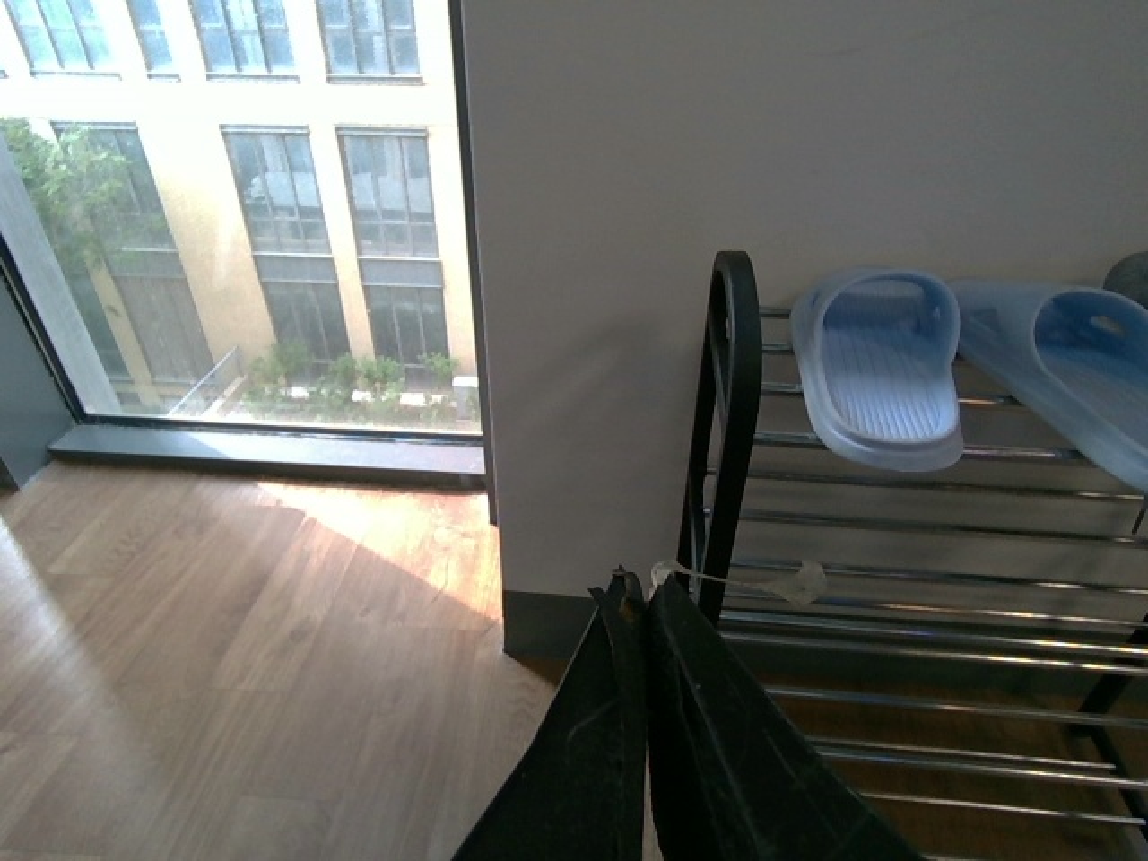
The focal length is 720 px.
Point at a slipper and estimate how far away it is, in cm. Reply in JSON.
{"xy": [874, 330], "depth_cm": 49.1}
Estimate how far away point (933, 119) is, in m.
0.499
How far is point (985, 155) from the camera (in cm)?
50.9
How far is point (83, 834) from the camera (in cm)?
72.6
